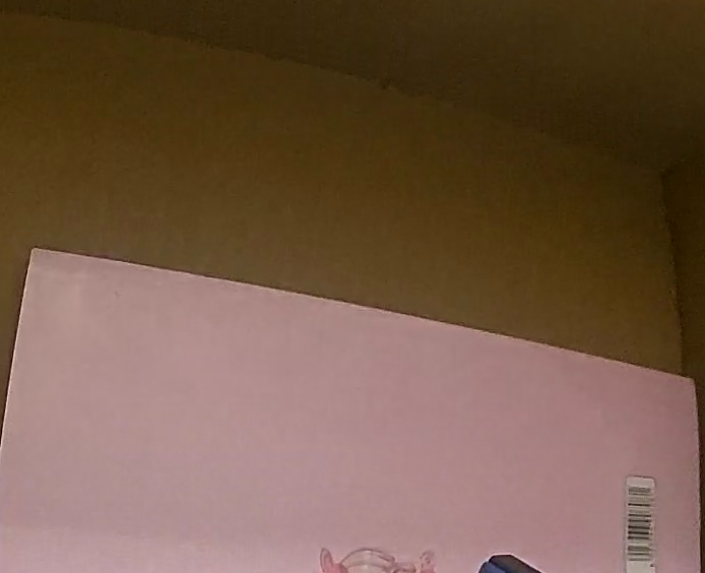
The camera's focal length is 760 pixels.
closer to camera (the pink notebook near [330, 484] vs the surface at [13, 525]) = the surface at [13, 525]
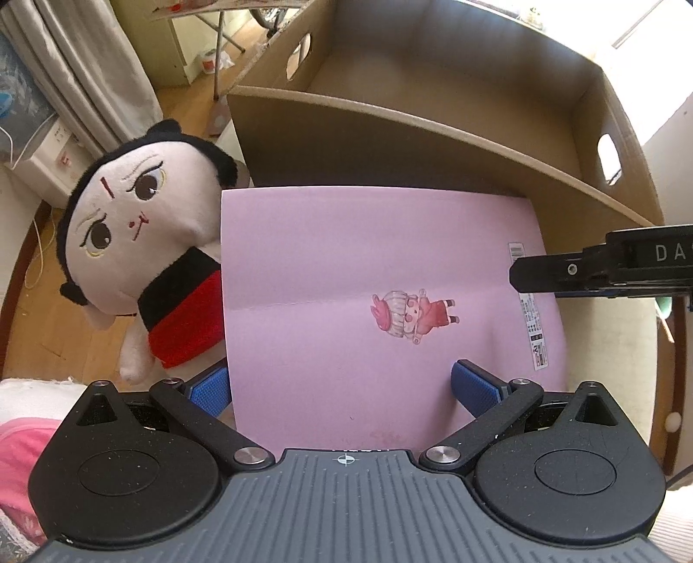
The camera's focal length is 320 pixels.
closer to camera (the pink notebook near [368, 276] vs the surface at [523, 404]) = the surface at [523, 404]
